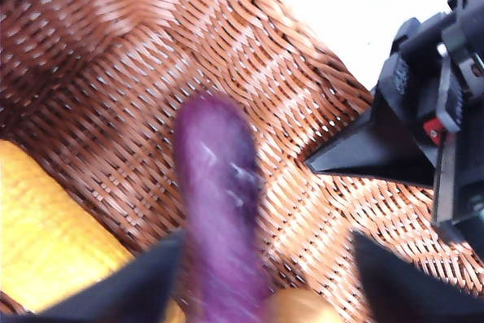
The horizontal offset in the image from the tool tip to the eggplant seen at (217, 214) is 1.7 cm to the left.
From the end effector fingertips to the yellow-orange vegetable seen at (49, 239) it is 10.7 cm.
